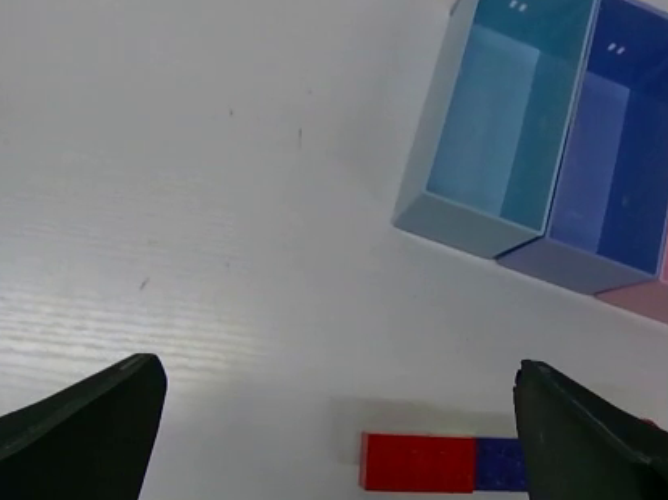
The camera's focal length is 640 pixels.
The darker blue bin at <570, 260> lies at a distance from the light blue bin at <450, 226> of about 7 cm.
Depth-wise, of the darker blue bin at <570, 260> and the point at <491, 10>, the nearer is the darker blue bin at <570, 260>.
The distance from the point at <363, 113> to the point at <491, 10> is 11 cm.
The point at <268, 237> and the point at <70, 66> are 16 cm apart.
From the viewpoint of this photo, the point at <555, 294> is 42 cm away.
